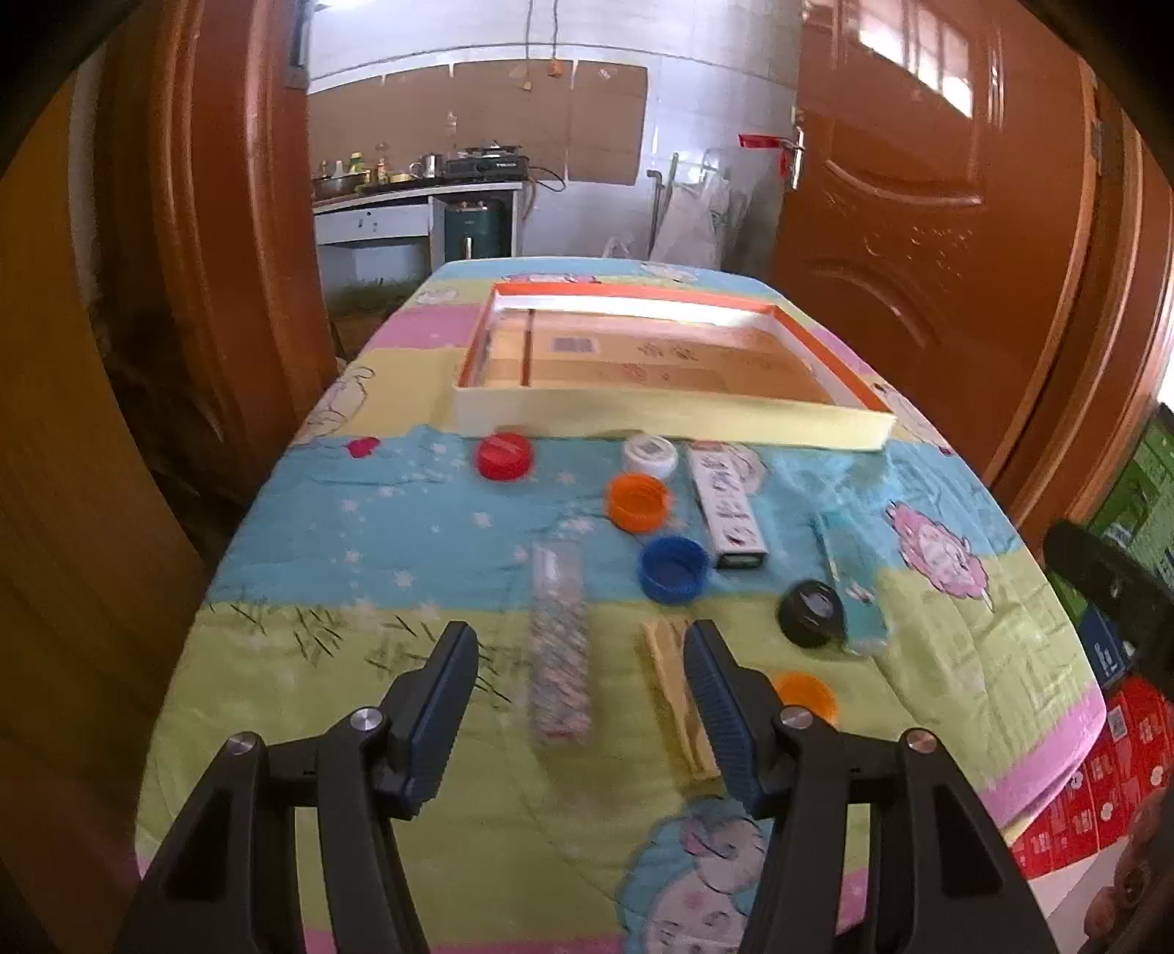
Prompt: Which one is closer to the lens, the orange cap seen at (638, 501) or the shallow orange-rimmed cardboard tray seen at (660, 422), in this image?
Response: the orange cap

Prompt: Please work out how wide the red cap seen at (503, 456) is.
Response: approx. 32 millimeters

Prompt: Please work out how wide the blue cap seen at (672, 569) is.
Response: approx. 30 millimeters

Prompt: From the camera's point of view, which is nearer: the blue cap seen at (672, 569) or the black cap seen at (809, 613)?
Response: the black cap

Prompt: From the camera's point of view, is the kitchen counter seen at (412, 192) or the white box seen at (726, 509) farther away?
Response: the kitchen counter

